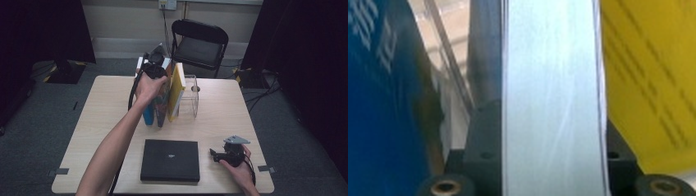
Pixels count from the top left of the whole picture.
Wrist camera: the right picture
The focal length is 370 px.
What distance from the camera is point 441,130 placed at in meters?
0.290

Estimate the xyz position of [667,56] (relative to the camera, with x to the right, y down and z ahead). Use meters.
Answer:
(0.054, -0.015, 0.139)

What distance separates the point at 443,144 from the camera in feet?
0.941

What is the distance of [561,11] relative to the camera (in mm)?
77

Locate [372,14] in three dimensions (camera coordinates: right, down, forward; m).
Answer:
(-0.064, -0.036, 0.154)

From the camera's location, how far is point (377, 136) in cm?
15.2

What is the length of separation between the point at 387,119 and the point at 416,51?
2.87 inches

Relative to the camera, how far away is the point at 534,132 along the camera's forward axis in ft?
0.237

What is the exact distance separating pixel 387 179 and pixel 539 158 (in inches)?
4.31

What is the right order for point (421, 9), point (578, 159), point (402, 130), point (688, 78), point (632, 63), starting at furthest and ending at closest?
point (421, 9) → point (402, 130) → point (632, 63) → point (688, 78) → point (578, 159)

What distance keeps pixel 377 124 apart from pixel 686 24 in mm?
125

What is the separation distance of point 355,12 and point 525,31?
0.294 ft

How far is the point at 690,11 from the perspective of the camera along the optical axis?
4.86 inches

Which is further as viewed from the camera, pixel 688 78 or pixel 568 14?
pixel 688 78

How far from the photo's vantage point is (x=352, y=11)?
133 millimetres

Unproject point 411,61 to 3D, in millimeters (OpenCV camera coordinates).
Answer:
(-66, -22, 216)

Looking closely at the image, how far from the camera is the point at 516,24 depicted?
76mm

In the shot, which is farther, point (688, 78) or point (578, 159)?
point (688, 78)

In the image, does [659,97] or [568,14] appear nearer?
[568,14]

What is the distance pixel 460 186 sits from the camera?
72 mm

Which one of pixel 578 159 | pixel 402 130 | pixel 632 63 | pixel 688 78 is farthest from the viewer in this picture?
pixel 402 130

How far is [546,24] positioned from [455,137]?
0.828ft

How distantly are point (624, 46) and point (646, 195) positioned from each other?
9.4 cm
